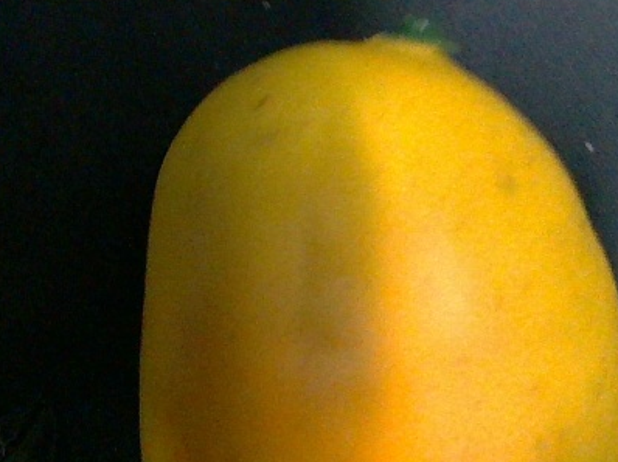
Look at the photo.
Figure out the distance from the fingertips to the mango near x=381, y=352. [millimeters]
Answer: 43
